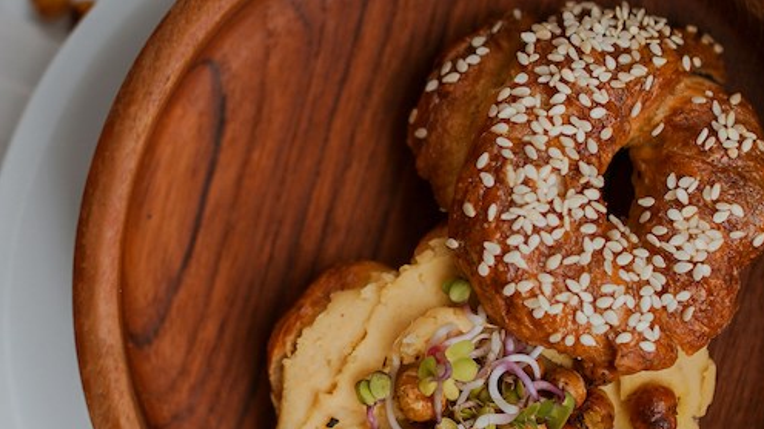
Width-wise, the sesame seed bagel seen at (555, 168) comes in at 8.7 centimeters.
